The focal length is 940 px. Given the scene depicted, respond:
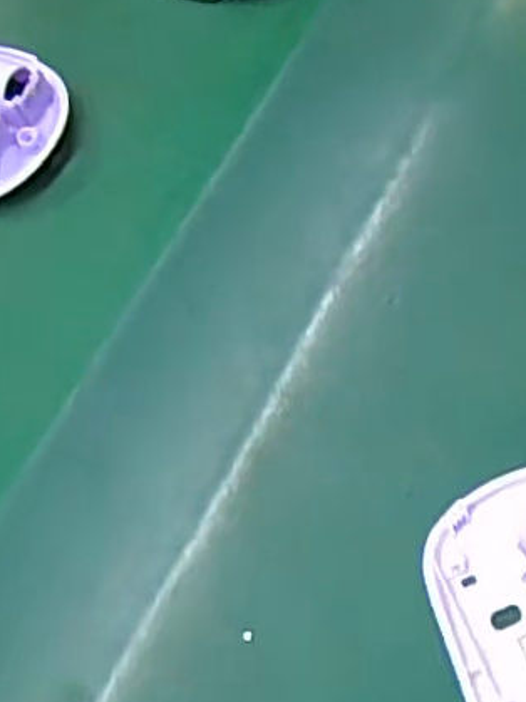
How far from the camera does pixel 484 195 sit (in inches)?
10.65

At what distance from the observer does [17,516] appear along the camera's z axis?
257 millimetres

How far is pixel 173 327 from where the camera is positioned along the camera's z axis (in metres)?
0.266

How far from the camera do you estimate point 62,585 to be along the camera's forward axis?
0.251m

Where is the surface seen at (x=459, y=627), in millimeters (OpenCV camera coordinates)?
(47, 64, 230)

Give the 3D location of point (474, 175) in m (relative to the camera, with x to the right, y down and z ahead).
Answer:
(0.064, -0.053, 0.274)

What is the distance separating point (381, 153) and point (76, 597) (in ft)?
0.485

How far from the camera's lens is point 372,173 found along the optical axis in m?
0.276

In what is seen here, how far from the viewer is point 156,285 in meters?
0.269

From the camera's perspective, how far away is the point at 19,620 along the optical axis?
0.248 m

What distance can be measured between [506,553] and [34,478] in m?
0.123

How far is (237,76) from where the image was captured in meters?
0.305

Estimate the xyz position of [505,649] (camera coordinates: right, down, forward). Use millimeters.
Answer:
(57, 68, 226)

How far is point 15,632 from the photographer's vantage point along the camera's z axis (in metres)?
0.247
